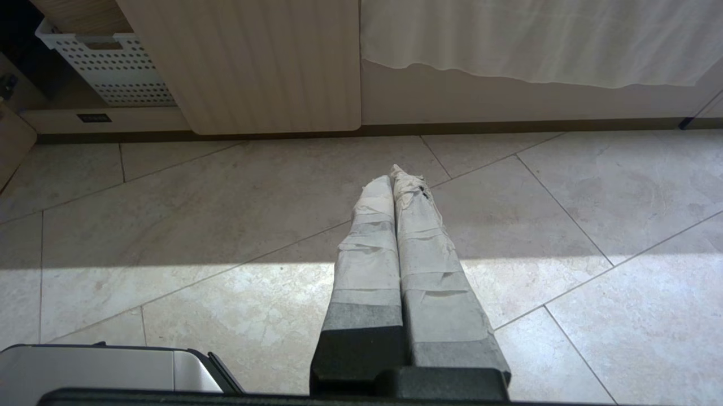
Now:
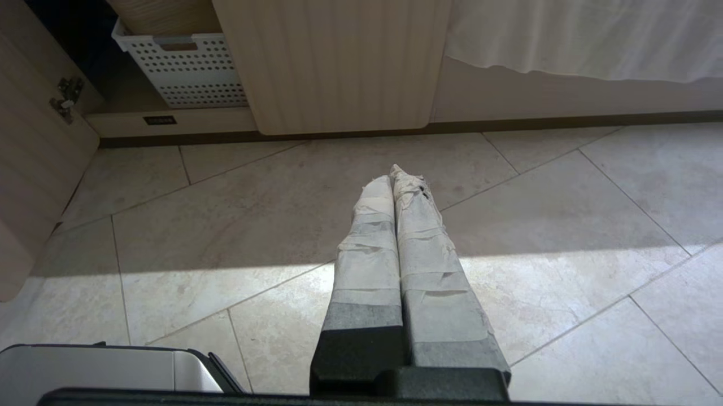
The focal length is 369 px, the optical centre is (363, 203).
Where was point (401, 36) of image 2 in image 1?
[313, 39]
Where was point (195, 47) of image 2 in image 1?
[120, 46]
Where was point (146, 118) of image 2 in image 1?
[79, 116]
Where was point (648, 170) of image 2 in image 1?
[584, 177]
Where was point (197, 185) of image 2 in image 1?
[131, 183]
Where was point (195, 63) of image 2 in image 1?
[124, 62]
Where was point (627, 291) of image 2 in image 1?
[542, 300]
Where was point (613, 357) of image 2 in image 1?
[517, 367]
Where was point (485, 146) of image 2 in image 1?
[421, 150]
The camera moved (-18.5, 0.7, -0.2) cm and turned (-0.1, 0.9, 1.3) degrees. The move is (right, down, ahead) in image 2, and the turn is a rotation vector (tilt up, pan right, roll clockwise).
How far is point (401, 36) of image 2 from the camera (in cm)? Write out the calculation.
In image 1: (313, 39)
Lens distortion: small
Without the rotation = (313, 39) rotated by (0.1, -0.9, -1.3) degrees = (303, 39)
Parallax in x = 303 − 401 = -98 px
Pixels from centre = 303 − 363 = -60 px
Depth = (focal length × move right − pixels from centre × move ahead) / parallax = (369 × (-18.5) − (-60) × (-0.2)) / (-98) = (-6826.5 − 12) / (-98) = -6838.5 / (-98) = 69.8 cm
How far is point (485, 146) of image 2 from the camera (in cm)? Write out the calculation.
In image 1: (421, 150)
Lens distortion: small
Without the rotation = (421, 150) rotated by (0.1, -0.9, -1.3) degrees = (414, 148)
Parallax in x = 414 − 485 = -71 px
Pixels from centre = 414 − 363 = 51 px
Depth = (focal length × move right − pixels from centre × move ahead) / parallax = (369 × (-18.5) − 51 × (-0.2)) / (-71) = (-6826.5 − (-10.2)) / (-71) = -6816.3 / (-71) = 96.0 cm
